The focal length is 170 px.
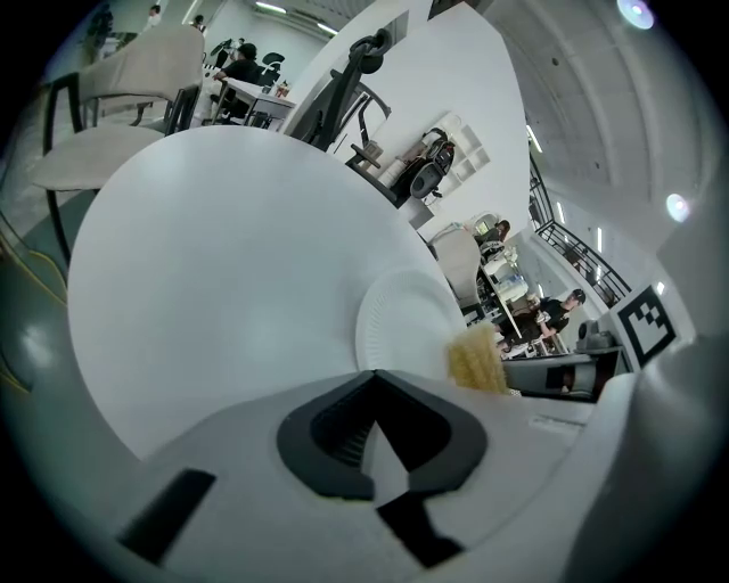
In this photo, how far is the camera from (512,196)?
2.055m

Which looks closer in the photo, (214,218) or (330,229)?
(214,218)

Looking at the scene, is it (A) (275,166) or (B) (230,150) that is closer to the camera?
(B) (230,150)

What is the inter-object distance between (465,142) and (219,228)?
2.739m

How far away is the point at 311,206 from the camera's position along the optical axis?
19.2 centimetres

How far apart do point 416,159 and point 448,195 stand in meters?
0.764

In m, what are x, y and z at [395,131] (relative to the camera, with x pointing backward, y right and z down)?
(-1.746, 0.367, -1.991)

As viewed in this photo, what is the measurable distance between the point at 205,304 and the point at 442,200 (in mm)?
2778

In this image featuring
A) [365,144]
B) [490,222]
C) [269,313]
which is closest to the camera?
[269,313]

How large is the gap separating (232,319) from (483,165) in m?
2.933

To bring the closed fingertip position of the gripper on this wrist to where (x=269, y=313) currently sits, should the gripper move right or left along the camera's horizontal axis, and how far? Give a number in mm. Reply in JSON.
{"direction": "left", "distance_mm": 73}

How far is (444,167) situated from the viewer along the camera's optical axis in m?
1.546

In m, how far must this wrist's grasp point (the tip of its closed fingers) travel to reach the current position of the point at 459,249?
0.905

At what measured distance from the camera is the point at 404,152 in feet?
6.249

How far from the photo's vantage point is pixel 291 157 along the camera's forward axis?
0.720ft

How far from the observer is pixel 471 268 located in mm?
860

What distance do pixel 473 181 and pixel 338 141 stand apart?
1909 mm

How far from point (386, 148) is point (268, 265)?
2570 mm

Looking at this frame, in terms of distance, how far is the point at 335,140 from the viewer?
1.217 meters

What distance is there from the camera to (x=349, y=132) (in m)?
1.195

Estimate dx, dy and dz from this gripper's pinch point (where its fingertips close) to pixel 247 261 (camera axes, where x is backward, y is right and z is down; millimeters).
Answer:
(-4, -97, -73)

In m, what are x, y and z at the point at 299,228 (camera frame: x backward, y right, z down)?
(-0.162, -0.068, -0.059)

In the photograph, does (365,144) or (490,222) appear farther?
(490,222)

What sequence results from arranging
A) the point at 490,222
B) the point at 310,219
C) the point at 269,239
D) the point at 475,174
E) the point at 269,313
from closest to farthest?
the point at 269,313
the point at 269,239
the point at 310,219
the point at 475,174
the point at 490,222

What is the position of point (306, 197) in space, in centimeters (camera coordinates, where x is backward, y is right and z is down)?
(-19.6, -7.5, -11.2)

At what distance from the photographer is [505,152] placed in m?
1.607
